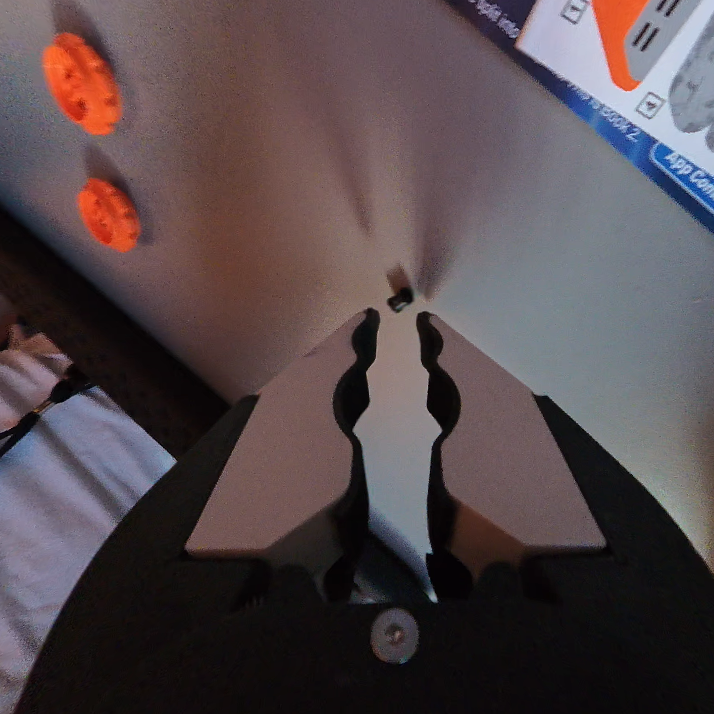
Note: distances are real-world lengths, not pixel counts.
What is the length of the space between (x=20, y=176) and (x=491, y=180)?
13.43 inches

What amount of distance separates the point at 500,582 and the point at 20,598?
1.414ft

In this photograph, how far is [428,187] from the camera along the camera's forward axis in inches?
5.28

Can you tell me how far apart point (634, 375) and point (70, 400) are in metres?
0.50

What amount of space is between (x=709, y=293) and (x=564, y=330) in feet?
0.13

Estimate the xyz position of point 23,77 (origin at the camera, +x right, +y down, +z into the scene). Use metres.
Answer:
(-0.183, -0.157, 0.249)

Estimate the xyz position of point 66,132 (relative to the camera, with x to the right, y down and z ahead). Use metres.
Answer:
(-0.161, -0.128, 0.250)

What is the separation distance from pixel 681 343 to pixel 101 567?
0.472 ft

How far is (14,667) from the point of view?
32.7cm

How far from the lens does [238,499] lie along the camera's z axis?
0.07 meters

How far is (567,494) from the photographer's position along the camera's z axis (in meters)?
0.07

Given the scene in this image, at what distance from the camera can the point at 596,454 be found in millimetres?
75

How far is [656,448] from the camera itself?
12.6 cm

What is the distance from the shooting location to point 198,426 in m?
0.28

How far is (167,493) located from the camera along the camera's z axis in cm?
7.7

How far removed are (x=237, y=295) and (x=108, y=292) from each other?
0.15 meters

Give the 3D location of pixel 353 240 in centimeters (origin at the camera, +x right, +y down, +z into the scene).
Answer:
(0.0, -4.7, 16.3)

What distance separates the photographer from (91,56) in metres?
0.19
